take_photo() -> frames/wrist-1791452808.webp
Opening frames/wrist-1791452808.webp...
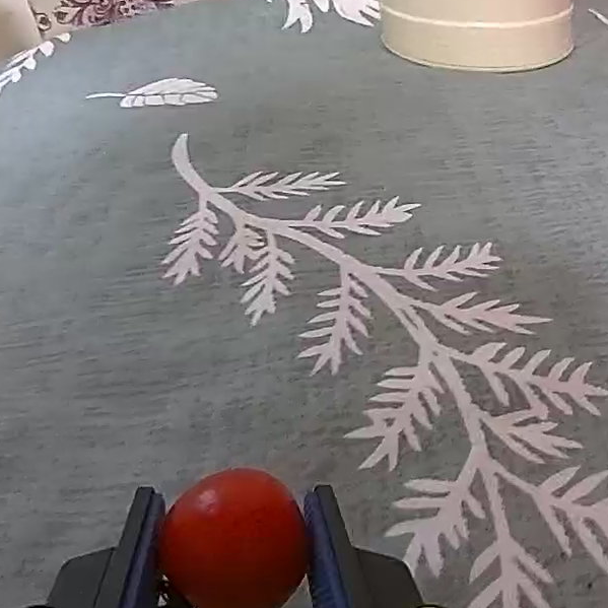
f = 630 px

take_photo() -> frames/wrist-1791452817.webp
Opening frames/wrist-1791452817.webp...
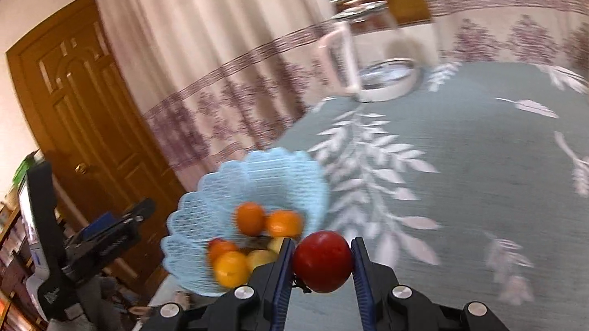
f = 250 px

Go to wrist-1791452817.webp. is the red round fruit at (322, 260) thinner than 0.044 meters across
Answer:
yes
